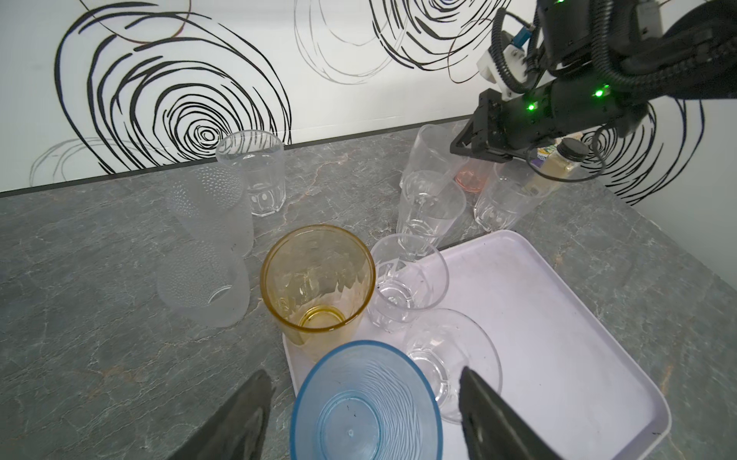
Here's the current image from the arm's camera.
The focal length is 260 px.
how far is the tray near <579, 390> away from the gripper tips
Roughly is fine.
approx. 34 centimetres
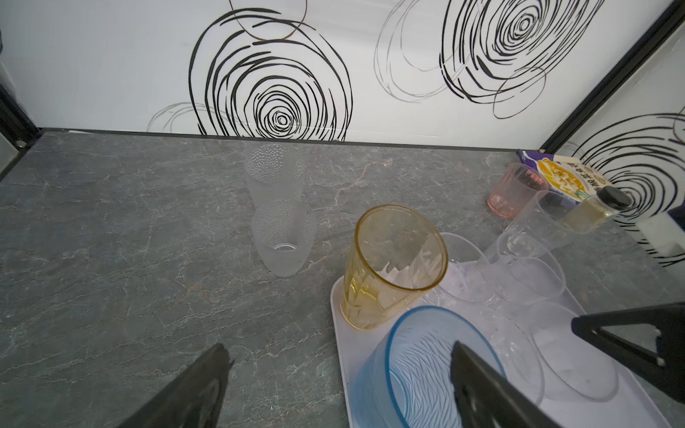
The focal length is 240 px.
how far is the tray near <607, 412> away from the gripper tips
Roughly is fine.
approx. 42 centimetres
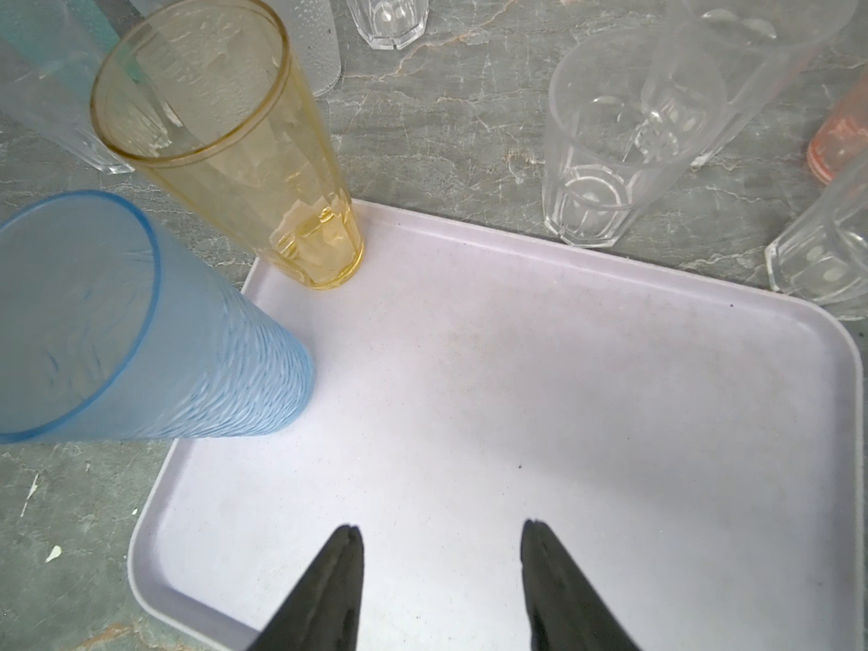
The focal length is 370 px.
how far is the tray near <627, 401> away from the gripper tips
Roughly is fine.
approx. 18 centimetres
